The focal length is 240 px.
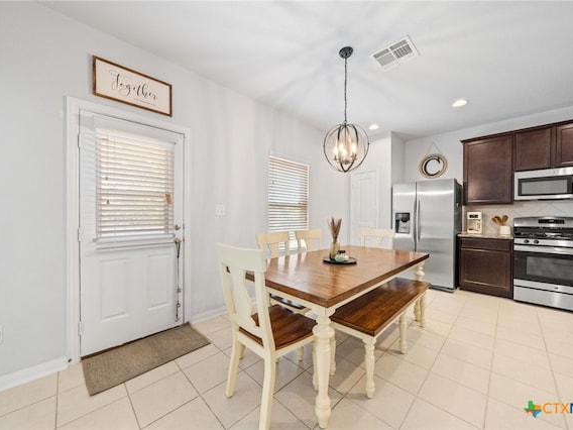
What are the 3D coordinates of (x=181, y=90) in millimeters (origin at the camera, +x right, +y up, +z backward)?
(-1124, 1327, -2518)

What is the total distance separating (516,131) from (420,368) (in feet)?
12.1

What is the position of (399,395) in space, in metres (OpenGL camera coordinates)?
(0.76, -1.21, -1.58)

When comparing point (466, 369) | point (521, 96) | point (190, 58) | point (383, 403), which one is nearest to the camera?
point (383, 403)

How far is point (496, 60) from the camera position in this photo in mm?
2292

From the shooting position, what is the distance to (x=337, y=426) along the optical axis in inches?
52.8

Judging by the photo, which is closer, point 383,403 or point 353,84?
point 383,403

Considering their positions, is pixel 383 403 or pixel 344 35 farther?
pixel 344 35

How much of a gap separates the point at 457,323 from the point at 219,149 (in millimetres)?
3352

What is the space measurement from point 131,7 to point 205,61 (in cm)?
70

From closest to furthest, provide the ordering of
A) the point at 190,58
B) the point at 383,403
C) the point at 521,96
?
the point at 383,403, the point at 190,58, the point at 521,96

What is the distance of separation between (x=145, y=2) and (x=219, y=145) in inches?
52.3

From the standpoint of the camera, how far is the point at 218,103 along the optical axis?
2.81m

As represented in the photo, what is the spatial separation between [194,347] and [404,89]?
3620 millimetres

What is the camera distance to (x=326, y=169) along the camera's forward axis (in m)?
4.34

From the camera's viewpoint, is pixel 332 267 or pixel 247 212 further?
pixel 247 212

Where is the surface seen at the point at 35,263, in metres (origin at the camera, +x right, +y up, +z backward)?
(-1.87, -0.37, -1.77)

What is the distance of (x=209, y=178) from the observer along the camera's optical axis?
273 centimetres

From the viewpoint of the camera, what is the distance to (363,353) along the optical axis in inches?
80.9

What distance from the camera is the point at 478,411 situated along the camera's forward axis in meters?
1.45

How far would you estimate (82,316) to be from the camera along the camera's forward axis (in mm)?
1953

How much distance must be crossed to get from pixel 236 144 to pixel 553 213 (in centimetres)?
461

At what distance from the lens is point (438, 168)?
4402mm
